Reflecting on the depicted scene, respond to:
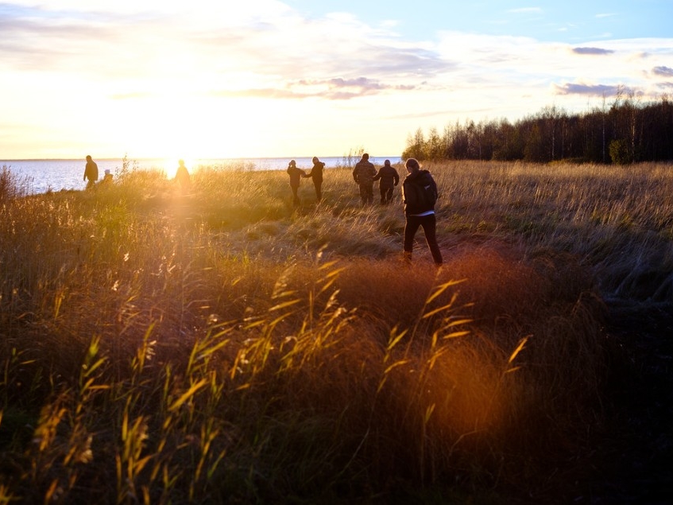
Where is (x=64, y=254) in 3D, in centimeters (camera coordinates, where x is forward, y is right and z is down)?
(716, -311, 3)

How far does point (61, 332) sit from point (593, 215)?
1184 centimetres

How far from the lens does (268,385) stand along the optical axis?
475 cm

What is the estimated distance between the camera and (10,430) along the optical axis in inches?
163

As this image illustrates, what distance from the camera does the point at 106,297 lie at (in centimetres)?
574

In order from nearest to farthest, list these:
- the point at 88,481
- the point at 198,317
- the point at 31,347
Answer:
the point at 88,481 < the point at 31,347 < the point at 198,317

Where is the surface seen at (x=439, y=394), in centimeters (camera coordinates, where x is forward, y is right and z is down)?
(495, 80, 111)

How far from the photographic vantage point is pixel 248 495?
372 cm

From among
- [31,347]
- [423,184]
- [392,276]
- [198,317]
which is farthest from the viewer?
[423,184]

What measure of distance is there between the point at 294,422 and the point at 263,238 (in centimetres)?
929

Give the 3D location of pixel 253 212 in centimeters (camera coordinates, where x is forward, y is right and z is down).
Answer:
(1903, -250, -120)

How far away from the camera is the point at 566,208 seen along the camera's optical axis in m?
16.0

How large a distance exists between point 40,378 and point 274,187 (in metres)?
21.1

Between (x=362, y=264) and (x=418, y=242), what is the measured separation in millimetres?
5287

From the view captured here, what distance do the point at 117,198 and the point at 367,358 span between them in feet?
52.5

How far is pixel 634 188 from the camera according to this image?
65.5ft

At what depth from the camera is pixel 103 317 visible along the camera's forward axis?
17.9 ft

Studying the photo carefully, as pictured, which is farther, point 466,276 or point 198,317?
point 466,276

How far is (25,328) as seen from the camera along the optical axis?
524 cm

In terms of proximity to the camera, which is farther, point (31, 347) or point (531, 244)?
point (531, 244)

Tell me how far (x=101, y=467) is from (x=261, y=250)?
722 centimetres

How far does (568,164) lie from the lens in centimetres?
4043
